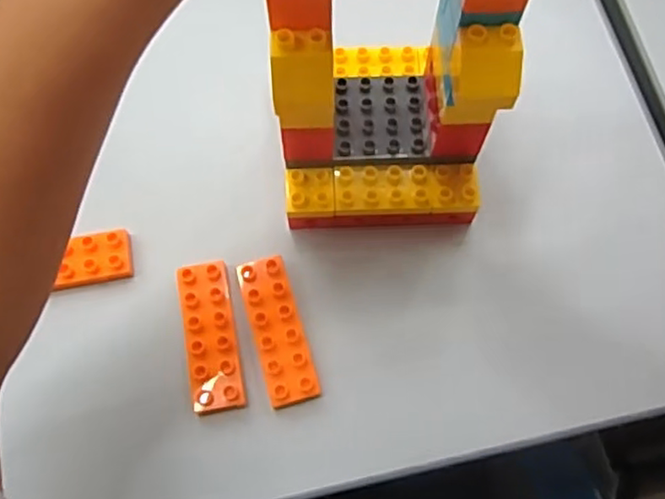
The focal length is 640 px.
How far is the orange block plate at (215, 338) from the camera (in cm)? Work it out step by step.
Edge pixels: (199, 264), (220, 411)
Actual span ≈ 9.5 cm
Span in pixels = sqrt((220 - 199)^2 + (411 - 264)^2) = 148 px
Depth = focal length * actual span / span in pixels = 640 * 9.5 / 148 = 41.1 cm
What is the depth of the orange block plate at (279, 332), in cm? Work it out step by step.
Edge pixels: (257, 260), (298, 404)
Actual span ≈ 9.7 cm
Span in pixels = sqrt((298 - 257)^2 + (404 - 260)^2) = 150 px
Depth = focal length * actual span / span in pixels = 640 * 9.7 / 150 = 41.4 cm
